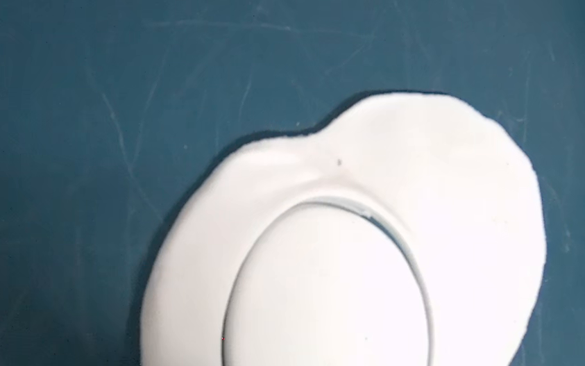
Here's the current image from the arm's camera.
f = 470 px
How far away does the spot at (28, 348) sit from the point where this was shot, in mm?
Approximately 80 mm.
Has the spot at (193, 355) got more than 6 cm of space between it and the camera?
Yes.
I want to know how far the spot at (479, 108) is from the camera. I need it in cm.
Approximately 16 cm.
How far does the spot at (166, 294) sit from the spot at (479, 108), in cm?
Approximately 11 cm.
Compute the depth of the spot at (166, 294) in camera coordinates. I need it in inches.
Approximately 4 in.
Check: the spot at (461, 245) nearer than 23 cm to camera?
Yes.
